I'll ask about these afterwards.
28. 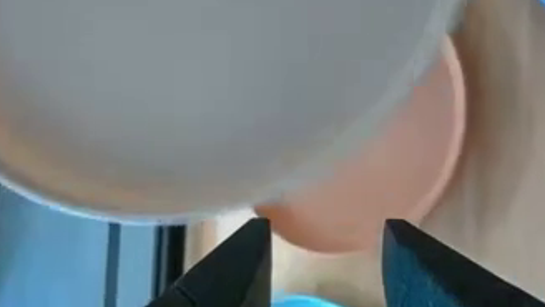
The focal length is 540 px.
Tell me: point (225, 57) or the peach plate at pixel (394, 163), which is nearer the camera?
point (225, 57)
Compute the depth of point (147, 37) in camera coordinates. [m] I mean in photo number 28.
roughly 0.189 m
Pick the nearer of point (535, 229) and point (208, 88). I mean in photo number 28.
point (208, 88)
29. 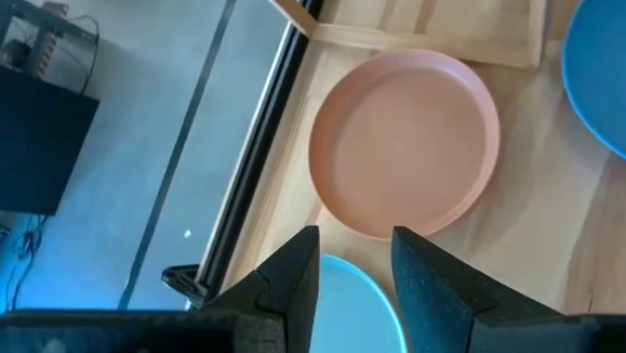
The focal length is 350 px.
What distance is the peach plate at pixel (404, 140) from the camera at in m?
roughly 0.344 m
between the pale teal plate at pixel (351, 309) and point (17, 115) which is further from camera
point (17, 115)
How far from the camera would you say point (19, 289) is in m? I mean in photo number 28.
roughly 2.433 m
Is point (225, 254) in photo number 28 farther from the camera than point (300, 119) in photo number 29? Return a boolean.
false
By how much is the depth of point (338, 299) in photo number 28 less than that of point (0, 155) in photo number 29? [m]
1.784 m
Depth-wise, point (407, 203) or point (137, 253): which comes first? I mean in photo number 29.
point (407, 203)
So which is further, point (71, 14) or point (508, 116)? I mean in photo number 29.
point (71, 14)
